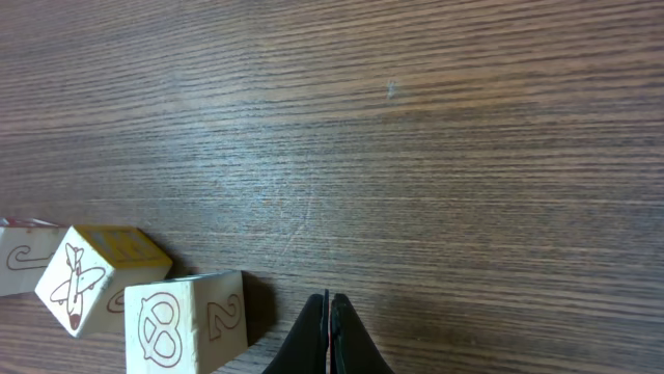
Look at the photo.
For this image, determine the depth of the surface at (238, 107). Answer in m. 0.146
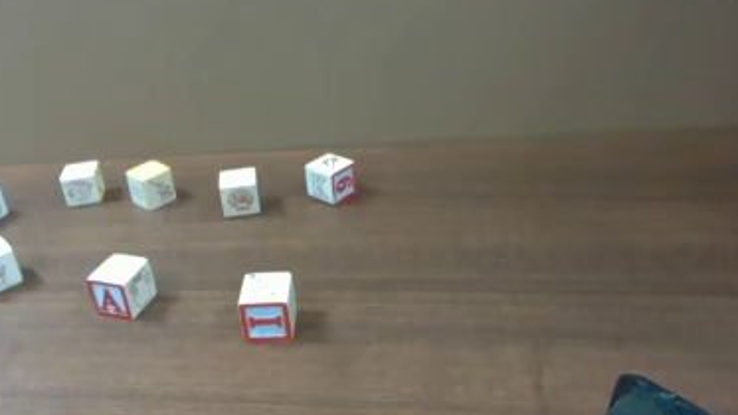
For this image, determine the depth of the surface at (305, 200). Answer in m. 0.534
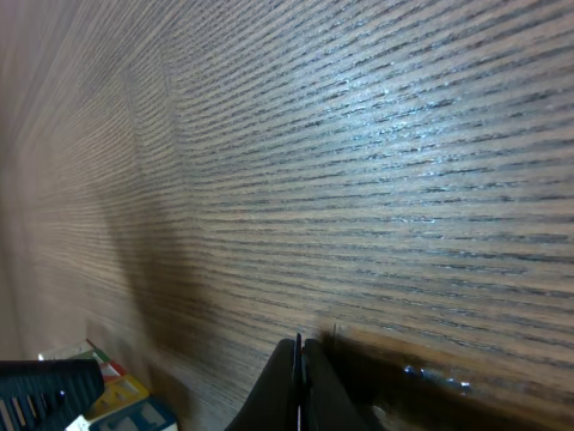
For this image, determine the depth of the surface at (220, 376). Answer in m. 0.138
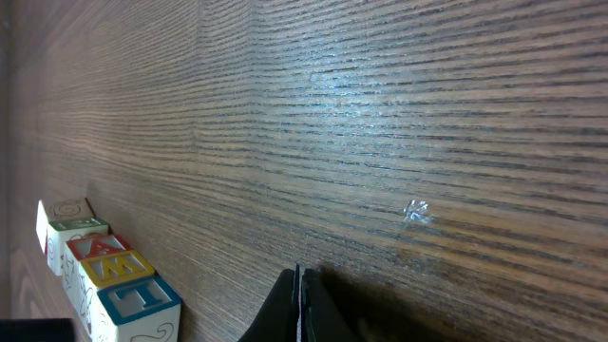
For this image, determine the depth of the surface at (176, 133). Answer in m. 0.153
